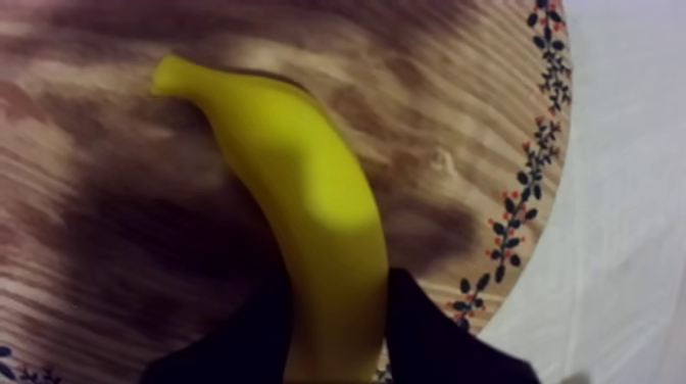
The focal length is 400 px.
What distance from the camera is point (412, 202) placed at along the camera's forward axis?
0.151 meters

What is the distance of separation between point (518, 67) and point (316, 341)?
130mm

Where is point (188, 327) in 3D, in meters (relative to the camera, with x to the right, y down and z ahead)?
(-0.062, 0.050, 0.132)

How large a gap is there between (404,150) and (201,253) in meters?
0.082

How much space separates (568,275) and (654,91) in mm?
140

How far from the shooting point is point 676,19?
20.2cm

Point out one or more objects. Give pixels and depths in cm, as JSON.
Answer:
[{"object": "board", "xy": [123, 255], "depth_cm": 11.8}, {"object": "banana", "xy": [305, 204], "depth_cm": 10.8}]

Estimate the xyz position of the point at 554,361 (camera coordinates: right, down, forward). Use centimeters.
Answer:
(13.6, 11.4, 22.8)

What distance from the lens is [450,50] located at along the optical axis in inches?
5.54

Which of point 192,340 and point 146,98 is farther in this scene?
point 192,340

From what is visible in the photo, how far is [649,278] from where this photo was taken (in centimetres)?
25.9

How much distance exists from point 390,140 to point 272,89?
50 mm

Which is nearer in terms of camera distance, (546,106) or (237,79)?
(237,79)

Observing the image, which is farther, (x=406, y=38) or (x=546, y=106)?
(x=546, y=106)

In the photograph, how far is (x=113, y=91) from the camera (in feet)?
0.347

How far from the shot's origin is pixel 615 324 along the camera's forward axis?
0.252 m

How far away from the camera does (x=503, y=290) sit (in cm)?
17.1

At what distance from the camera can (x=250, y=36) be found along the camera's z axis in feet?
0.385
